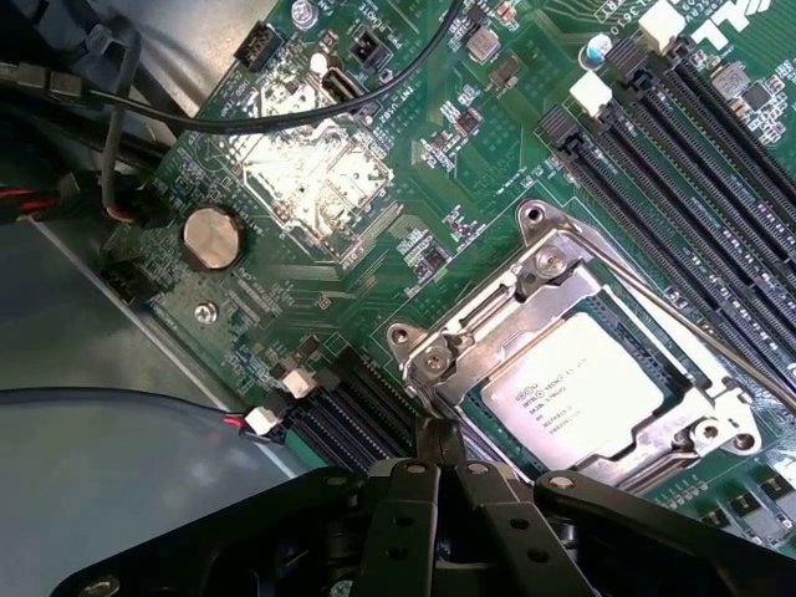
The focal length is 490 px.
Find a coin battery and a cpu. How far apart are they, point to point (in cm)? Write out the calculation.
Coin battery: at (212, 236), depth ≈ 16.0 cm
Cpu: at (573, 393), depth ≈ 14.6 cm
Gap across the image ≈ 12.4 cm
Depth gap = 16.0 - 14.6 = 1.4 cm
Total distance = √(gap across the image² + depth gap²) = √(12.4² + 1.4²) = 12.5 cm
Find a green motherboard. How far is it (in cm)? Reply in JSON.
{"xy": [373, 75], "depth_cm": 14.2}
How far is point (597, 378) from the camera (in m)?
0.144
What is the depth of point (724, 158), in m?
0.128
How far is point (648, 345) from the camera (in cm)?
14.3
